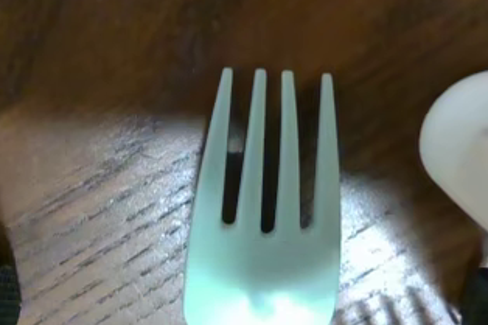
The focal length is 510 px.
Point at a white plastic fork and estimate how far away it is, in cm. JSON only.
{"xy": [261, 277], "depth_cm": 8.0}
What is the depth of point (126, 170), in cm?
8.6
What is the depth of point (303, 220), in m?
0.081
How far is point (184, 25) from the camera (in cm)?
7.6
